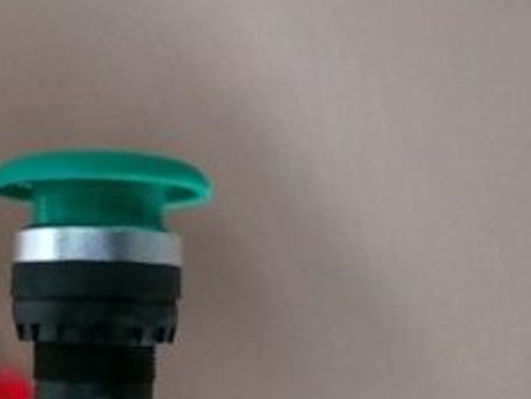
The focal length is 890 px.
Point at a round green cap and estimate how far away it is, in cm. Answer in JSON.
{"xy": [69, 185], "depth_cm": 14.8}
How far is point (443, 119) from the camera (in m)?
0.293
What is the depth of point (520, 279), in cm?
29.9
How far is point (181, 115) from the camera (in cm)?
29.7
